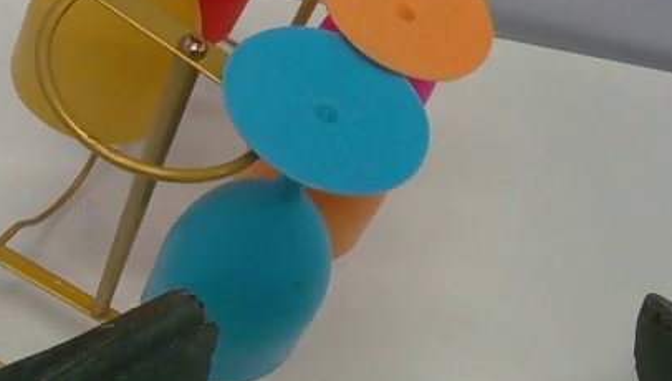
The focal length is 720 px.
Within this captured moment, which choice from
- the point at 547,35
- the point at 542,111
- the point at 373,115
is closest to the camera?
the point at 373,115

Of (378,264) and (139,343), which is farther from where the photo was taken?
(378,264)

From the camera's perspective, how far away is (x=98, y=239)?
56.1 cm

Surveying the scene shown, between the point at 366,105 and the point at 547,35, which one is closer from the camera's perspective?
the point at 366,105

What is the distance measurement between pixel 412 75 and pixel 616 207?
0.568m

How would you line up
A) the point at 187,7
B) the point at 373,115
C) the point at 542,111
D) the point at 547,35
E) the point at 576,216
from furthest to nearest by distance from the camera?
the point at 547,35, the point at 542,111, the point at 576,216, the point at 187,7, the point at 373,115

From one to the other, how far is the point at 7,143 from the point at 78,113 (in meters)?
0.235

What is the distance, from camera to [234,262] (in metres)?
0.300

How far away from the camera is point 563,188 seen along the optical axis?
74.8 centimetres

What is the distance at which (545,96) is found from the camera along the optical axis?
31.73 inches

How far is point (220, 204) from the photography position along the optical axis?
31.0 cm

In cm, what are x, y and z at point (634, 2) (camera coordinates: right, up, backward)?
(35.4, 22.3, -81.6)

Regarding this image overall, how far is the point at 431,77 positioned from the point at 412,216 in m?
0.395

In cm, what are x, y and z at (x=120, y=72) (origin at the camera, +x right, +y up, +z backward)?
(-9.9, 5.5, -35.6)

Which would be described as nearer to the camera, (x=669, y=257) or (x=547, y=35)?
(x=669, y=257)

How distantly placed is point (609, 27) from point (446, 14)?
0.641 m

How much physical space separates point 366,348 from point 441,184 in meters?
0.189

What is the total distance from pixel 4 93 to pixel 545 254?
492 mm

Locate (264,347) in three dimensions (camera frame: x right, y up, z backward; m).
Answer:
(-0.031, -0.071, -0.329)

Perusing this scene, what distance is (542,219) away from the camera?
71.9 cm

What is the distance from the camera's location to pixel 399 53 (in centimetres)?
28.0

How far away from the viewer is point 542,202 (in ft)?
2.390

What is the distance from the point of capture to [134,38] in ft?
1.138
